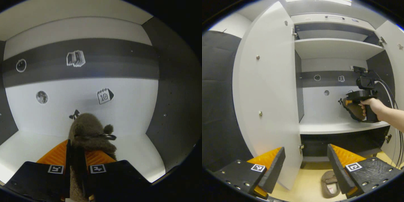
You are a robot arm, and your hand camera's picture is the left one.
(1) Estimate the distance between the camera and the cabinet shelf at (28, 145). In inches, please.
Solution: 6.9 in.
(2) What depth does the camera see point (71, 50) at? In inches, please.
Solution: Maybe 7.1 in.
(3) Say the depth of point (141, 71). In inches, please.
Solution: The camera is 8.4 in from point (141, 71).
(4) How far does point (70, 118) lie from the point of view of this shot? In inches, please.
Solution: I'd say 9.1 in.
